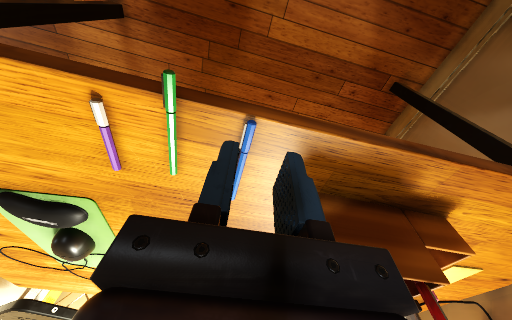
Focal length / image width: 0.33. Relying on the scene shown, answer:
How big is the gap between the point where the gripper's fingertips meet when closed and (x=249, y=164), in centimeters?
11.7

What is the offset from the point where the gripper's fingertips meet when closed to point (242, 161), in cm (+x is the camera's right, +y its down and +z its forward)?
(-1.8, -0.4, 10.0)

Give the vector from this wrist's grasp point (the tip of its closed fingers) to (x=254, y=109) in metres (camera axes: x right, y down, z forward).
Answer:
(-0.003, -0.063, 0.082)

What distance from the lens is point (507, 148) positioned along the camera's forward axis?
478 mm

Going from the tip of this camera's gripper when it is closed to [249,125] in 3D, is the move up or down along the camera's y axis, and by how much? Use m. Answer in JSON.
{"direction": "up", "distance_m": 0.042}

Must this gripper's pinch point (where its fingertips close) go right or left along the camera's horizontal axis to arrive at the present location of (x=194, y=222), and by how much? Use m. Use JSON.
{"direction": "left", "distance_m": 0.022}

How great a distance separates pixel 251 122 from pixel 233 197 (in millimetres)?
127

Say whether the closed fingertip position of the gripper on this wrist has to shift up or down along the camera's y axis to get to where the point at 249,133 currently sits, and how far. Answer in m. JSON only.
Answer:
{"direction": "up", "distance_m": 0.034}

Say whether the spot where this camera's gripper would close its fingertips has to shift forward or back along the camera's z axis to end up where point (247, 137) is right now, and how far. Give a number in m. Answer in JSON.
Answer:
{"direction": "forward", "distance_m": 0.077}

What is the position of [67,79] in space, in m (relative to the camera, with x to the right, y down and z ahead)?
(-0.186, -0.080, 0.185)

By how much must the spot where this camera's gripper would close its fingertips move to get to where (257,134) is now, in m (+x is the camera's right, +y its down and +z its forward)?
(0.001, -0.035, 0.086)

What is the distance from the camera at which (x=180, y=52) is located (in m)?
0.842

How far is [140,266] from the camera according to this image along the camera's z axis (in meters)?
0.051

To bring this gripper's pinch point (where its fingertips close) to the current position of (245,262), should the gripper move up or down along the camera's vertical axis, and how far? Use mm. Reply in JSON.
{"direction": "down", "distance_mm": 26}

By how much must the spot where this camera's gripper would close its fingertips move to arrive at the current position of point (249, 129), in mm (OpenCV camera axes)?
(-8, -38, 70)

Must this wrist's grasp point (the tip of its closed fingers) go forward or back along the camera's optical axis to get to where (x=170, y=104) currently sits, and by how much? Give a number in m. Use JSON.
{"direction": "forward", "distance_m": 0.056}

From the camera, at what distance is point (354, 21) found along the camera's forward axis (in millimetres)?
751

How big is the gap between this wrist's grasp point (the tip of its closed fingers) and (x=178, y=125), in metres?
0.130
